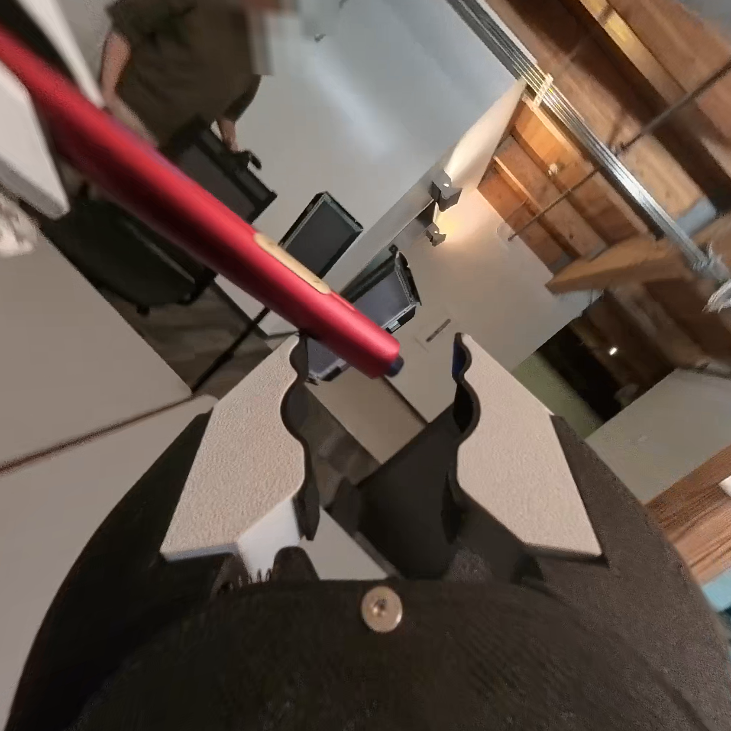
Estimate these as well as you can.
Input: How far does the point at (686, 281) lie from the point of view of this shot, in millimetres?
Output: 3542 millimetres
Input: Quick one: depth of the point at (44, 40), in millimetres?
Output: 103 millimetres
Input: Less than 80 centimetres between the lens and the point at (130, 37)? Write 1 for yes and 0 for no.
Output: 0
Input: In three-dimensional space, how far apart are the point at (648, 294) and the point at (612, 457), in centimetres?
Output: 209.1 centimetres
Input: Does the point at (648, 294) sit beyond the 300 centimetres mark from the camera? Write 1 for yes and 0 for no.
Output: 1
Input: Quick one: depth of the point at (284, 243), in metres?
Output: 1.235 metres
